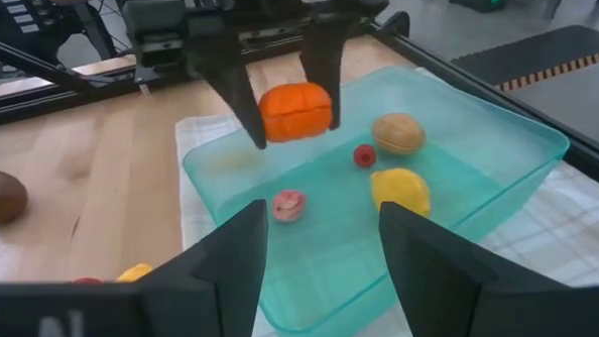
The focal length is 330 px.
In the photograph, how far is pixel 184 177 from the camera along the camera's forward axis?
358 millimetres

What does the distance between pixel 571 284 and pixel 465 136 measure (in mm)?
152

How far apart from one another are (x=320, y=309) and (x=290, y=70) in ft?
1.30

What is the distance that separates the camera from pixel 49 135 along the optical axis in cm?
46.4

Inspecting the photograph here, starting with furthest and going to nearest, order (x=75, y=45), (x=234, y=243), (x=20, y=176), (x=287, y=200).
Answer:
1. (x=75, y=45)
2. (x=20, y=176)
3. (x=287, y=200)
4. (x=234, y=243)

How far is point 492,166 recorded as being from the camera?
313mm

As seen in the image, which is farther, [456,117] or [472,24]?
[472,24]

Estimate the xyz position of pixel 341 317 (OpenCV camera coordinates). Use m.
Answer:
(0.023, 0.081, 0.178)

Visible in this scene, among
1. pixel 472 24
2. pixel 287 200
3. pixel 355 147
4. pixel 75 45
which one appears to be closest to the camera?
pixel 287 200

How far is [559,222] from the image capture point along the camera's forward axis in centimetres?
26.6

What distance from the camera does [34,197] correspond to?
0.37 metres

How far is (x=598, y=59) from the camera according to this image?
193.7cm

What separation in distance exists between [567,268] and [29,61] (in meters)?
0.68

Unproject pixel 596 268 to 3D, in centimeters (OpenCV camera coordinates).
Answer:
(21.3, 7.2, 23.5)

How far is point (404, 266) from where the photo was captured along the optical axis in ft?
0.30

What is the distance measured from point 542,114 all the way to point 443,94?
0.12 meters

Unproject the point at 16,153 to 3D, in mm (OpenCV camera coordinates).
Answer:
(-388, -20, 439)

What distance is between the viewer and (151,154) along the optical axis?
40.5cm

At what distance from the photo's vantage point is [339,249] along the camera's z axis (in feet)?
0.90

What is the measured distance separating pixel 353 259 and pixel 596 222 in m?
0.20

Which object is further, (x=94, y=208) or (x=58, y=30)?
(x=58, y=30)

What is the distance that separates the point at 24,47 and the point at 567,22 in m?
3.39

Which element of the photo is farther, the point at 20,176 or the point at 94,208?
the point at 20,176
